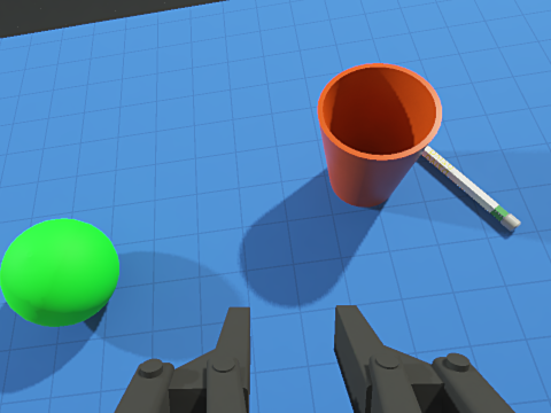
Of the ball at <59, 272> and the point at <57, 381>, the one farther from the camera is the point at <57, 381>.
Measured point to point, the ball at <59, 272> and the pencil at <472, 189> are 26.5 cm apart.
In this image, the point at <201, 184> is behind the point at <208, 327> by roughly 4.8 cm.
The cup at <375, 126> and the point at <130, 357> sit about 22.4 cm from each other.
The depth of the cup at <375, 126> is 28.2 cm.
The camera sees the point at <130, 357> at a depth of 25.7 cm.
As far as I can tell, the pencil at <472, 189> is 28.0 cm from the camera.
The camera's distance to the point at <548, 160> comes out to 29.4 cm.
